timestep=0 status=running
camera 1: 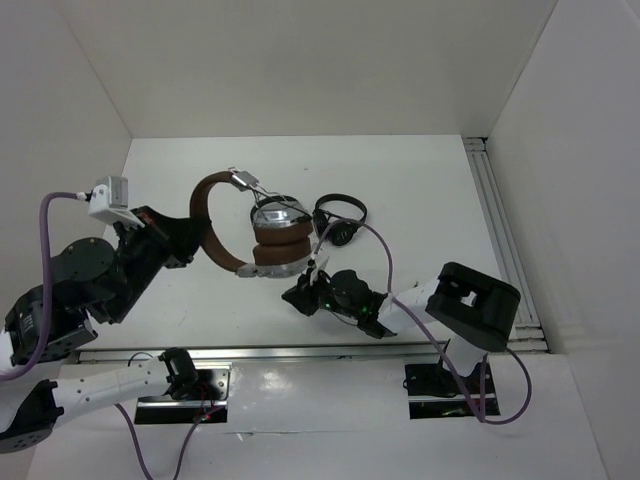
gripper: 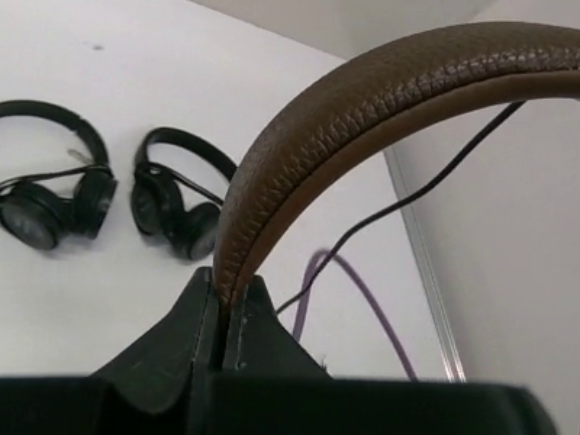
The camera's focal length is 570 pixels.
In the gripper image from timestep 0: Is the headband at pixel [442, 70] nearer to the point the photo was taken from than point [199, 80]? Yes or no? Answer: Yes.
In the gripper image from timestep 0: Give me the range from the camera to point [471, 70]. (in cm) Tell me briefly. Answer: Its depth is about 10.8 cm.
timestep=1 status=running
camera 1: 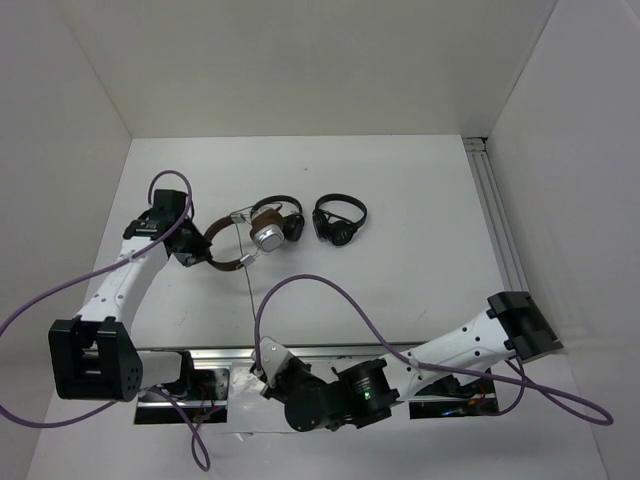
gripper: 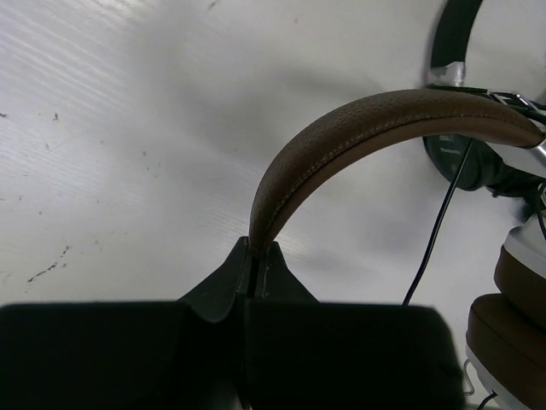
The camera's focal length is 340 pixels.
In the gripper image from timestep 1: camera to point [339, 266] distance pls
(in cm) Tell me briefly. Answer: About 31.2 cm.
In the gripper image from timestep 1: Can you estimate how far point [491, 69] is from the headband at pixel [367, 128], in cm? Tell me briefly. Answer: Just about 22.3 cm.
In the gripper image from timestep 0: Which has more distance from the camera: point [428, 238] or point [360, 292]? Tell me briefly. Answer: Point [428, 238] is further away.
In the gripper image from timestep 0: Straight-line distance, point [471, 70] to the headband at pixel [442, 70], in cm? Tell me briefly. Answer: Around 0.5 cm, point to point.
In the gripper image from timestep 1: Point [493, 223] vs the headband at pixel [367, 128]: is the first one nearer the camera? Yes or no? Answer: No.
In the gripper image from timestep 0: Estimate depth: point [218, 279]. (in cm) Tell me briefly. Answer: It's about 11.9 cm away.
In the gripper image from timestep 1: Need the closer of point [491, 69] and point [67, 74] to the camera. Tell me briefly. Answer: Going with point [67, 74].
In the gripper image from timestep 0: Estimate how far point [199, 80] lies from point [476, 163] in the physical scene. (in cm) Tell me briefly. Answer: Looks like 49.2 cm.
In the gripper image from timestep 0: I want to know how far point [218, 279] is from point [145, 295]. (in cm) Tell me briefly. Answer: Roughly 50.7 cm.
